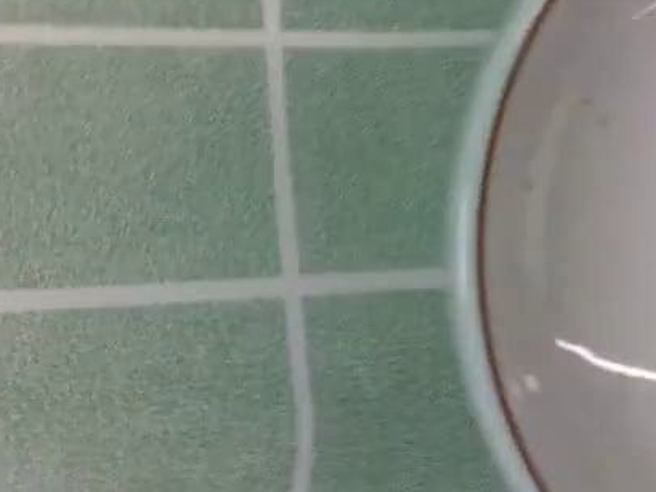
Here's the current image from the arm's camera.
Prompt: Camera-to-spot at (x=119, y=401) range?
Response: 234 mm

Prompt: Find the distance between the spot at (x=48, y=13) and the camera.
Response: 233 mm

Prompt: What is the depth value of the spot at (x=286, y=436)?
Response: 242 mm

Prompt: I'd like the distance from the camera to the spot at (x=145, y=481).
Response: 235 mm

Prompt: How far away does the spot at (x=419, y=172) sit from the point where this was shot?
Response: 250 mm

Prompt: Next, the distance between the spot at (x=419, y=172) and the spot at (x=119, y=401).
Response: 63 mm

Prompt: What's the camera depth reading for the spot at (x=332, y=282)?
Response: 245 mm

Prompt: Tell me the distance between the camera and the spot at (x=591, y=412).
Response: 259 mm

